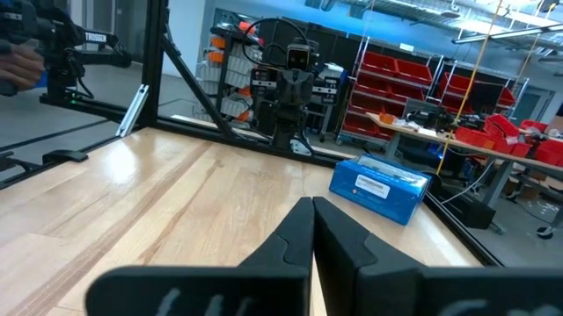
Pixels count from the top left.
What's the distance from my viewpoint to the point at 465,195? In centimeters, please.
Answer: approximately 275.9 cm
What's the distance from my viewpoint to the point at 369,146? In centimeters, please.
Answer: approximately 396.1 cm
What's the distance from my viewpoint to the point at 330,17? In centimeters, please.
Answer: approximately 428.4 cm
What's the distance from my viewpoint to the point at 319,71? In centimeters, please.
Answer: approximately 60.4 cm
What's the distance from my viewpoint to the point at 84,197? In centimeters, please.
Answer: approximately 38.6 cm
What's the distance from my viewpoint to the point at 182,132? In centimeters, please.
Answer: approximately 72.9 cm
